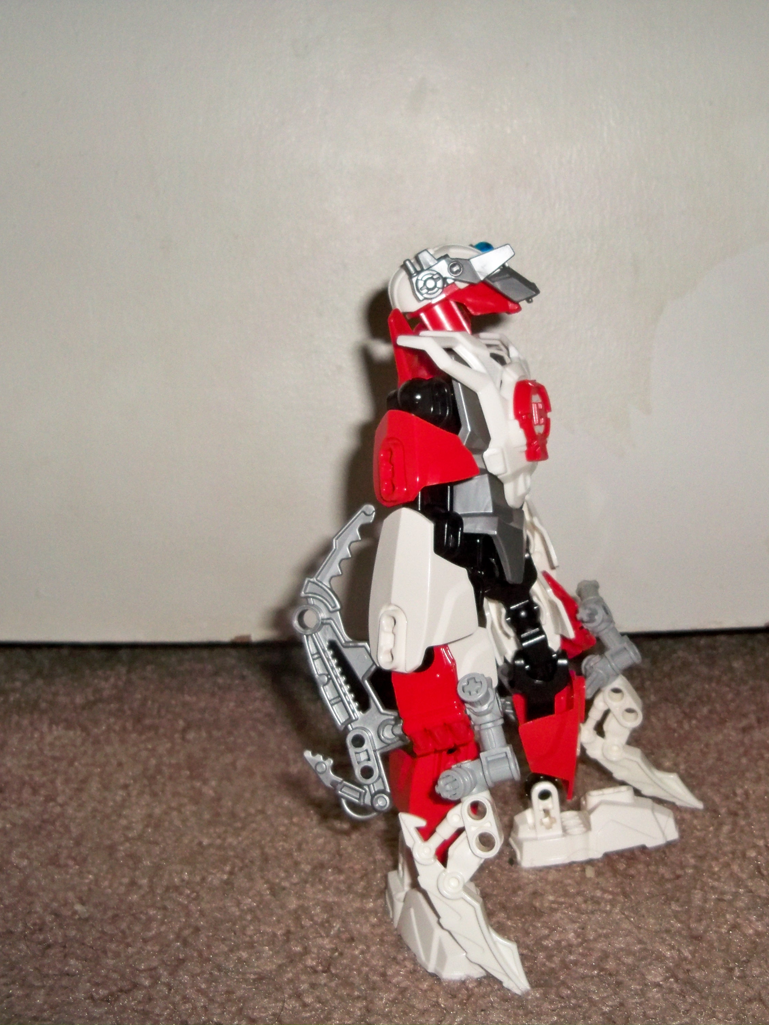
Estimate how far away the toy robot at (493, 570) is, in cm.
38.6
